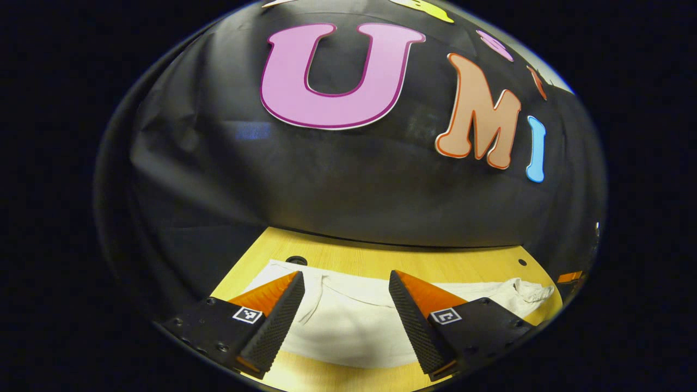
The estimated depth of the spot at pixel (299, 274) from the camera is 138 millimeters.
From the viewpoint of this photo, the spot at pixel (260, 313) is 67 millimeters away.
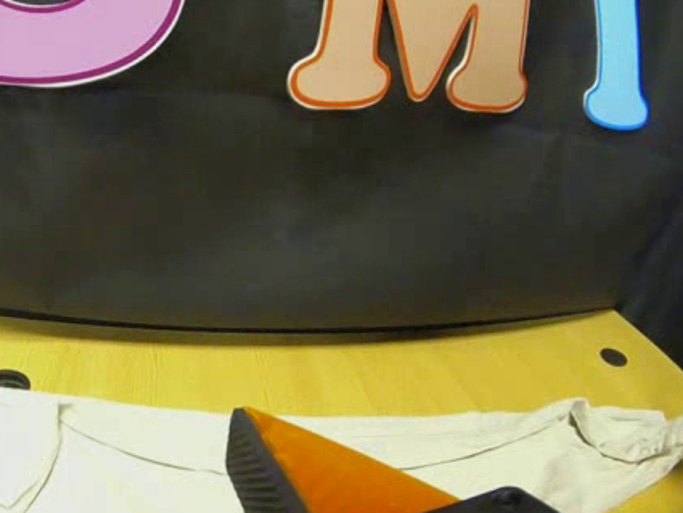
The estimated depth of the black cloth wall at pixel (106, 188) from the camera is 424 millimeters.
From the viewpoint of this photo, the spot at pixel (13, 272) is 443 millimeters away.
